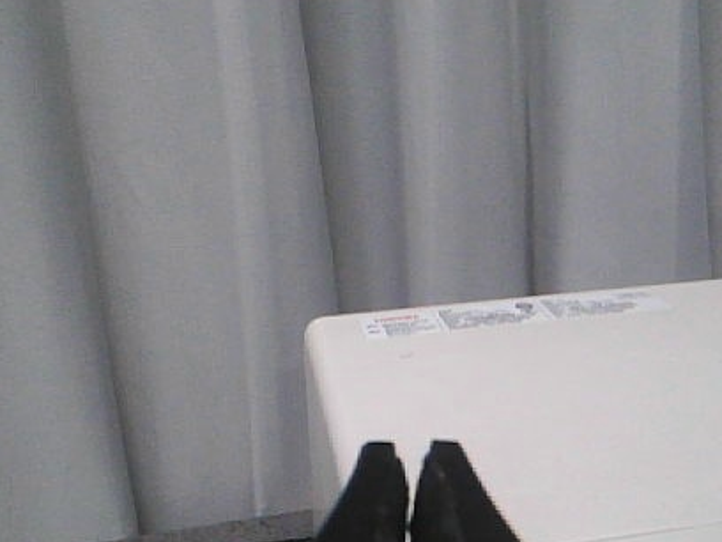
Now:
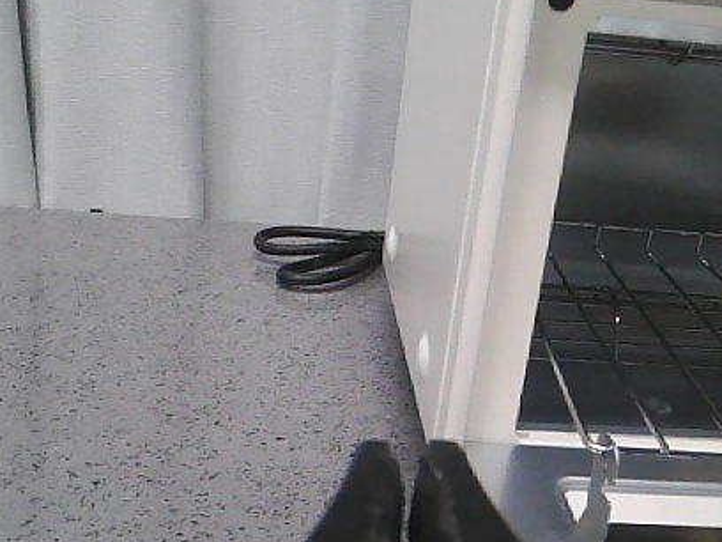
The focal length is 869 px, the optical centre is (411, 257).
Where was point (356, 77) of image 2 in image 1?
[272, 379]
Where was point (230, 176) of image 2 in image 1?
[161, 485]
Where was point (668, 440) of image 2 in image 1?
out of view
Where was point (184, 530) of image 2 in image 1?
out of view
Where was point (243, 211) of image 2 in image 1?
[178, 515]
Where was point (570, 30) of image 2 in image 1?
out of view
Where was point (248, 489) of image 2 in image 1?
out of view
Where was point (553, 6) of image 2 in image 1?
out of view
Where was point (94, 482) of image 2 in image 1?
out of view
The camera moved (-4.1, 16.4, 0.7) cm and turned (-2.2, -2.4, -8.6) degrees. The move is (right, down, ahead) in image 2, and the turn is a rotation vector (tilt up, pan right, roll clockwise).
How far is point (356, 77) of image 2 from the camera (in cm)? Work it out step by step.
Match in image 1: (272, 379)
Lens distortion: small
With the camera's turn undone = (272, 379) rotated by (2.2, 2.4, 8.6) degrees = (295, 325)
Shift in y = 325 - 77 = 248 px
Pixels from centre = 325 - 257 = 68 px
Depth = (focal length × move down - pixels from centre × move ahead) / shift = (869 × 16.4 - 68 × 0.7) / 248 = (14251.6 - 47.6) / 248 = 14204 / 248 = 57.3 cm
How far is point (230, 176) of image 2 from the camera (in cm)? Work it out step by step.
Match in image 1: (161, 485)
Lens distortion: small
With the camera's turn undone = (161, 485) rotated by (2.2, 2.4, 8.6) degrees = (174, 411)
Shift in y = 411 - 176 = 235 px
Pixels from centre = 411 - 257 = 154 px
Depth = (focal length × move down - pixels from centre × move ahead) / shift = (869 × 16.4 - 154 × 0.7) / 235 = (14251.6 - 107.8) / 235 = 14143.8 / 235 = 60.2 cm
